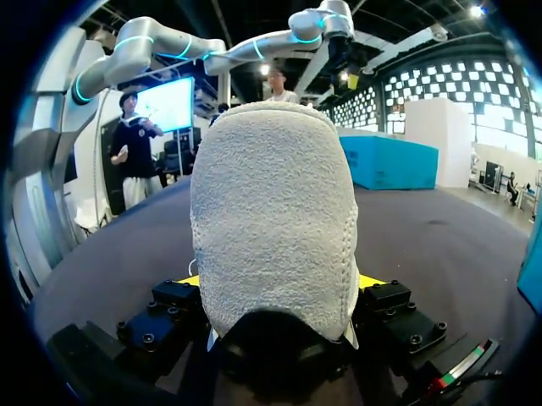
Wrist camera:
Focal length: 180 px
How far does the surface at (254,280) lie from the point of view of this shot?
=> The depth is 5.5 cm.
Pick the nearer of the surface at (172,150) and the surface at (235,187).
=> The surface at (235,187) is nearer the lens.
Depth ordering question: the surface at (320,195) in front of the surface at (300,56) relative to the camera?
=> Yes.
